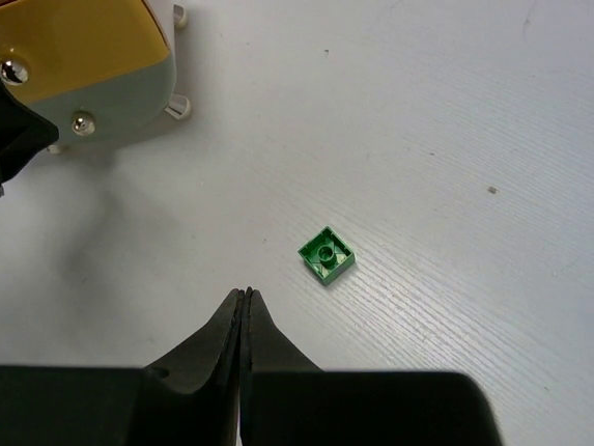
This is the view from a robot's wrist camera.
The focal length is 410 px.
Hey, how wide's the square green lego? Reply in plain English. The physical width of the square green lego comes out to 34 millimeters.
